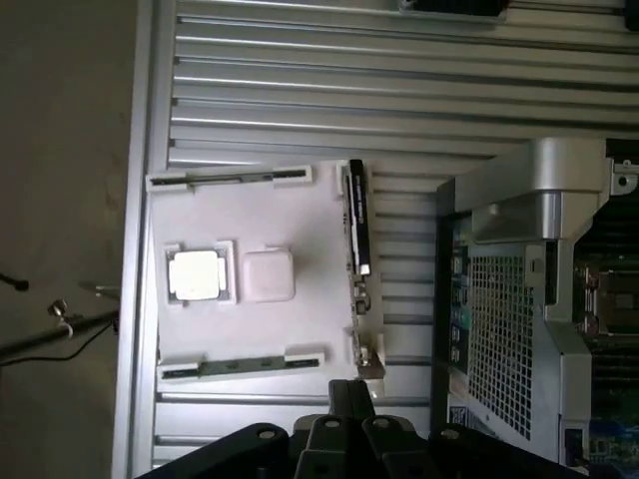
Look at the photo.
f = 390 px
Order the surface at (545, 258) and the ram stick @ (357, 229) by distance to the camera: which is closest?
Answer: the surface at (545, 258)
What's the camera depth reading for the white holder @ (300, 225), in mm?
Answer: 366 millimeters
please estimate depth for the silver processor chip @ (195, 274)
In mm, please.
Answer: 348 millimeters
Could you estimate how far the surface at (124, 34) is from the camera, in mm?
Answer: 1243 millimeters
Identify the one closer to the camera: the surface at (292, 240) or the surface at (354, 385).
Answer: the surface at (354, 385)
